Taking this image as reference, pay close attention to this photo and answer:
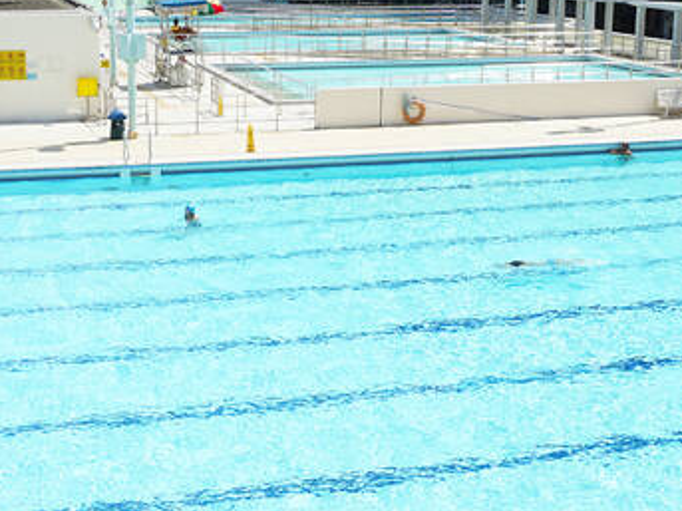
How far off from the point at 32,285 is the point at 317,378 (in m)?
3.97

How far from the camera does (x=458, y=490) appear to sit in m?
8.11

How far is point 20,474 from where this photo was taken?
821 centimetres

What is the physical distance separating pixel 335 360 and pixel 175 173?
7.69 m

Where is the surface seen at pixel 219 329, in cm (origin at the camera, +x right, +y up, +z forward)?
(-115, -69, 1124)

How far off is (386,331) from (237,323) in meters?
1.43

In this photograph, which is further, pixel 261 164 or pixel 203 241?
pixel 261 164

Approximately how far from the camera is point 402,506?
7864mm

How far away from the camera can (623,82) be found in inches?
896

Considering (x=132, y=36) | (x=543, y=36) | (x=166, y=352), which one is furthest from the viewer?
(x=543, y=36)

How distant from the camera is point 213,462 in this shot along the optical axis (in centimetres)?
846

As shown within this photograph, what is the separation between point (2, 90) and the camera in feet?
67.3

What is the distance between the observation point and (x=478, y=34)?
38.0 meters

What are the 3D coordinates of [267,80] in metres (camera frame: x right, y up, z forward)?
(-1.65, 3.91, 26.45)

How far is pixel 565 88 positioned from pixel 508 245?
8871 mm

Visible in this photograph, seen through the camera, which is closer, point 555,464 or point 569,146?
point 555,464

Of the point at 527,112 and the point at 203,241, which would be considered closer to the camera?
the point at 203,241

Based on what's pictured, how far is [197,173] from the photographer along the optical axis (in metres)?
17.6

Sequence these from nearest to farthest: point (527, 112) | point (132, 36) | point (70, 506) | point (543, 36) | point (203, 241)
point (70, 506) → point (203, 241) → point (132, 36) → point (527, 112) → point (543, 36)

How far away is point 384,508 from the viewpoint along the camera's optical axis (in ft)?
25.7

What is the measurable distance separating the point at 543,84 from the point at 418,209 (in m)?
7.11

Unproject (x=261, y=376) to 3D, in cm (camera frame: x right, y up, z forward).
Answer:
(-68, -102, 1008)

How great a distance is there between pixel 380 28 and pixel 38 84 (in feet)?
74.8
